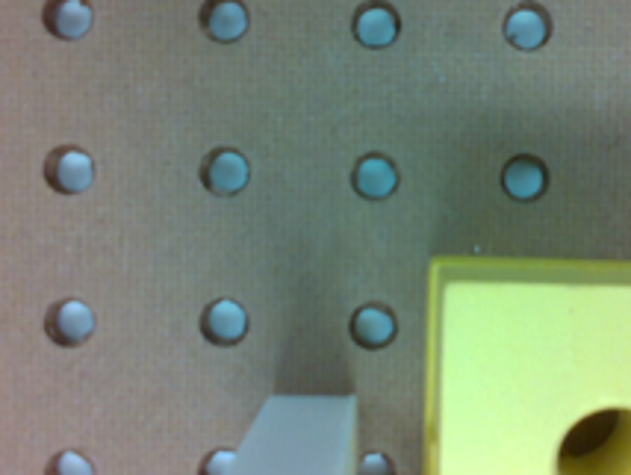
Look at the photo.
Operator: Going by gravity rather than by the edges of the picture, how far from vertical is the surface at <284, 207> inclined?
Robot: 90°
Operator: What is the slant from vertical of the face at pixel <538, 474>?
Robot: 87°
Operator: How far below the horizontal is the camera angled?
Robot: 84°
